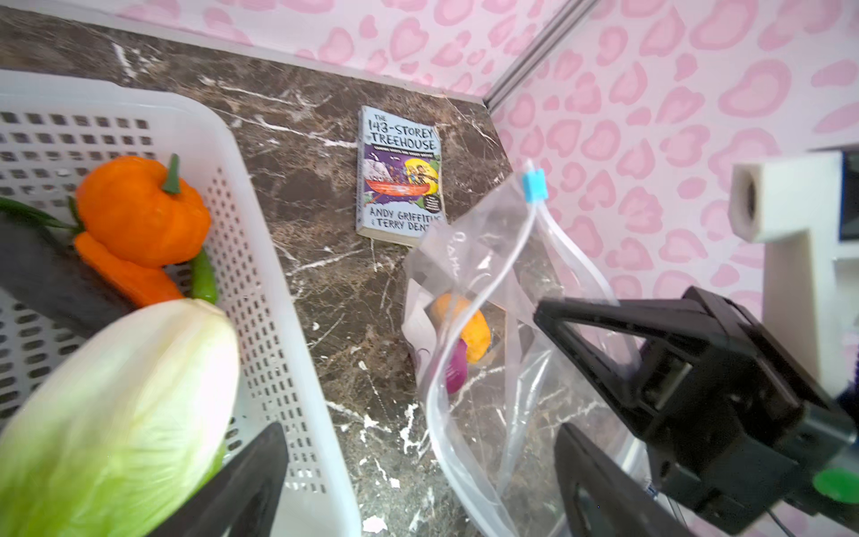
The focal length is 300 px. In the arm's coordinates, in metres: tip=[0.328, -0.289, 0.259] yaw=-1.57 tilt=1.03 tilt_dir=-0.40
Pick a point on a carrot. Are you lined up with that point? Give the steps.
Carrot: at (126, 274)
Where the gripper would land if lowered straight down: (270, 428)
Offset right in the image ≈ -0.127 m
Offset up in the image ≈ 0.102 m
Image right, in the arm's axes = (cos(yaw), sin(yaw)) = (cos(-1.57), sin(-1.57)) = (0.001, -1.000)
Image up, in the arm's axes = (-sin(yaw), cos(yaw)) = (1.000, 0.001)
Move = offset right × image right + offset up × image up = -0.127 × (0.001, -1.000) + 0.102 × (1.000, 0.001) = (0.102, 0.127) m
New position = tip + move = (0.328, -0.289) + (0.102, 0.127) = (0.430, -0.162) m
Length of the move = √(0.102² + 0.127²) = 0.163 m
Lined up (within 0.02 m)? 0.163 ≥ 0.02, so no
